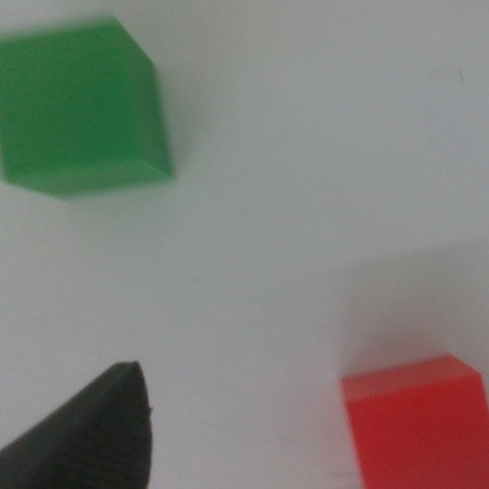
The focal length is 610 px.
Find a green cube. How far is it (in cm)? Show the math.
Location: (75, 103)
Edge pixels: (61, 27), (89, 192)
Span in pixels = √((89 - 61)² + (192 - 27)²) = 167 px
Physical span ≈ 6.2 cm
Distance = focal length × physical span / span in pixels = 610 × 6.2 / 167 = 22.6 cm
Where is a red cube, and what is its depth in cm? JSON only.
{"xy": [423, 433], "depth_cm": 20.8}
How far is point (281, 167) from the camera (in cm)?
26.1
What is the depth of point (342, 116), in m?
0.26
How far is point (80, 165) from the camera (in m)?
0.21
